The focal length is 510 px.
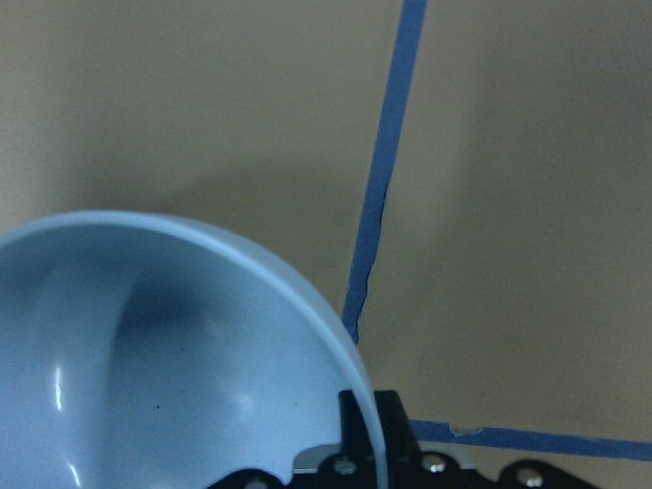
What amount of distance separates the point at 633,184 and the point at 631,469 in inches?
5.65

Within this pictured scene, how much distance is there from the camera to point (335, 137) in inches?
8.42

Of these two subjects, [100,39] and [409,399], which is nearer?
[100,39]

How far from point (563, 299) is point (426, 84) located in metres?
0.12

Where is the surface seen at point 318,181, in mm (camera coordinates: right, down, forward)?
(-3, -26, 216)

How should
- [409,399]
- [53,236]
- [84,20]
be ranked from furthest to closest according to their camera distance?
[409,399]
[84,20]
[53,236]

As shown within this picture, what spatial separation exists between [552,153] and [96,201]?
0.639 feet

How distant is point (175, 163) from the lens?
0.683 ft

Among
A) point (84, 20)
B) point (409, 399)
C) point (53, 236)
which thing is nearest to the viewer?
point (53, 236)

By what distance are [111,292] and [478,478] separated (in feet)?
0.43

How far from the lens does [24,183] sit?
0.667 ft

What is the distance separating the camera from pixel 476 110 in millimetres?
219

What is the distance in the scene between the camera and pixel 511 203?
0.23m

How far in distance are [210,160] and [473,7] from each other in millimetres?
126

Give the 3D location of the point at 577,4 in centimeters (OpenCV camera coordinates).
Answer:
(10.8, -10.3, 21.7)

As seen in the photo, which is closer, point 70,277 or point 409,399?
point 70,277

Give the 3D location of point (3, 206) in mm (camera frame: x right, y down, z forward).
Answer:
(-127, -15, 204)

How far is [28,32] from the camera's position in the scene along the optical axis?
0.20 metres

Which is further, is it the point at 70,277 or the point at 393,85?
the point at 393,85

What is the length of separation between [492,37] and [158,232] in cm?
15.7

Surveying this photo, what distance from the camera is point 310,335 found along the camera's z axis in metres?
0.18

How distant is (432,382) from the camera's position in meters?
0.24

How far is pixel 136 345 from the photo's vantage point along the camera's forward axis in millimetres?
186
